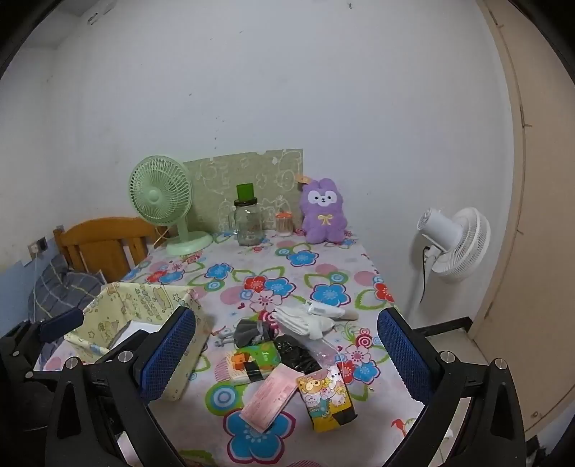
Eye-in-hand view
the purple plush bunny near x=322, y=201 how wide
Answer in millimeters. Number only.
122

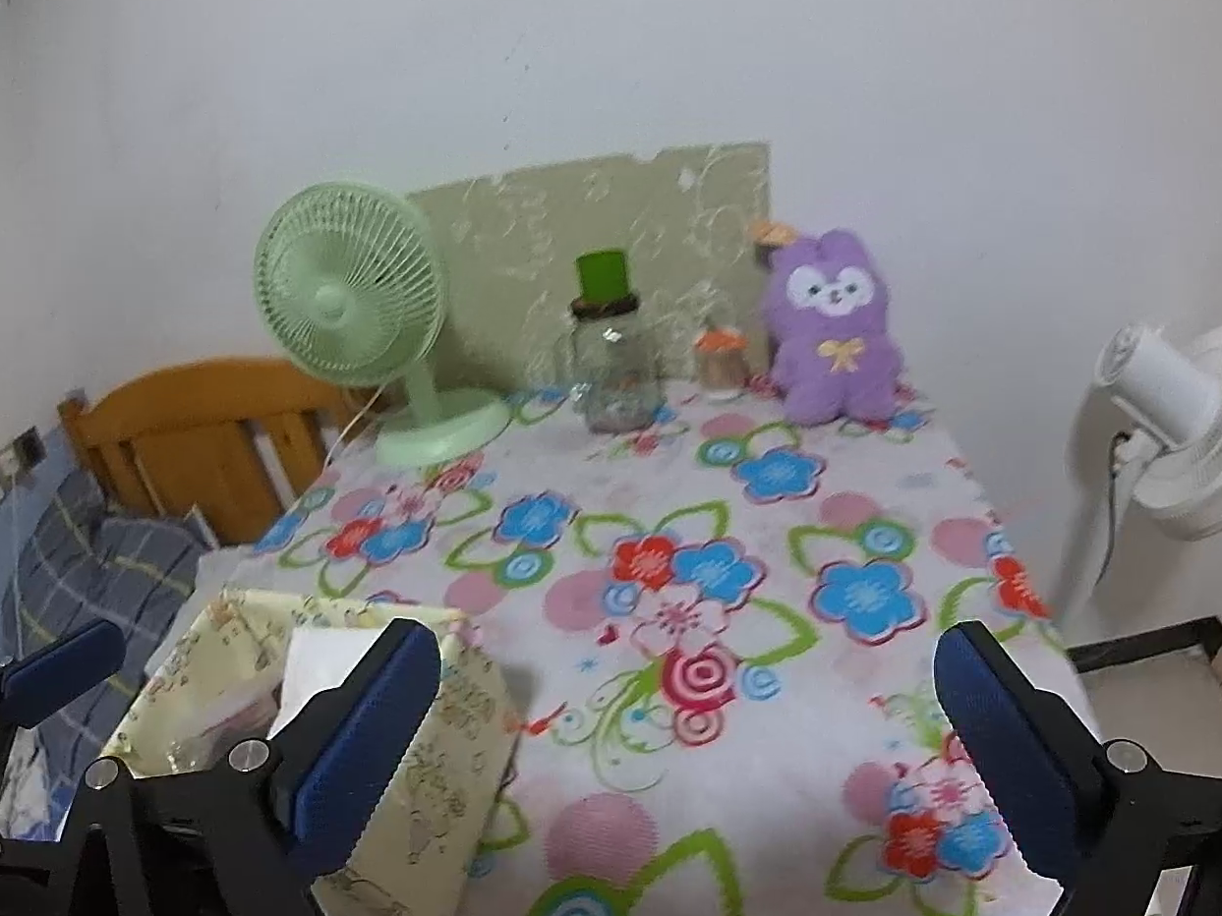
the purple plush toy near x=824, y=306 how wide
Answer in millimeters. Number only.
121

